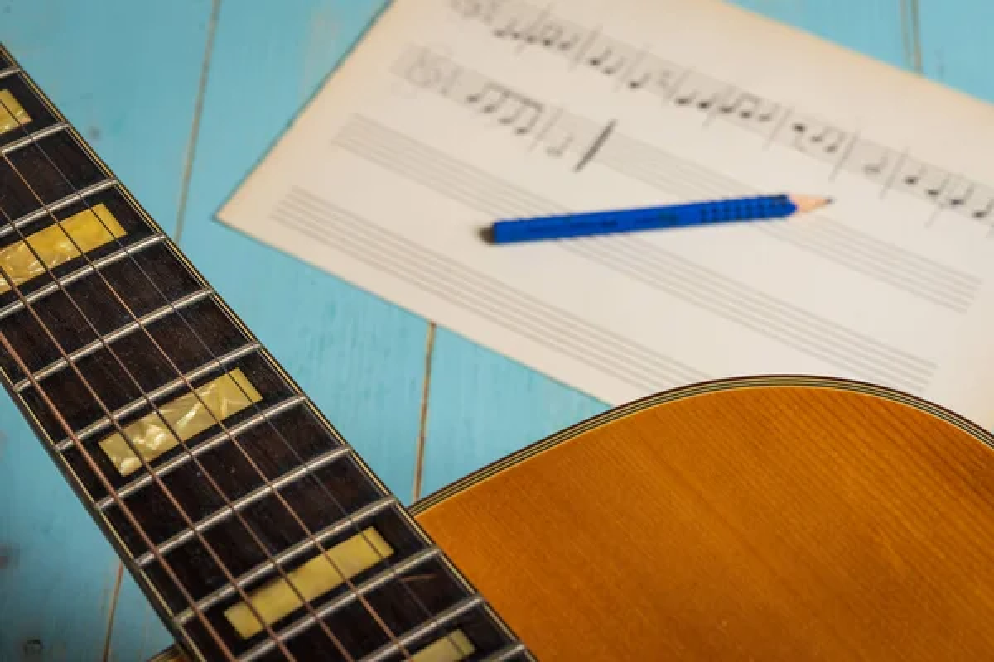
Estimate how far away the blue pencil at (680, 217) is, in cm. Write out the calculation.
Opposite edges: (487, 235), (831, 202)
Actual span across the view ≈ 10.6 cm
Apparent span = √((831 − 487)² + (235 − 202)²) = 346 px
Focal length ≈ 2250 px
Distance from the camera = focal length × actual span / apparent span = 2250 × 10.6 / 346 = 68.9 cm
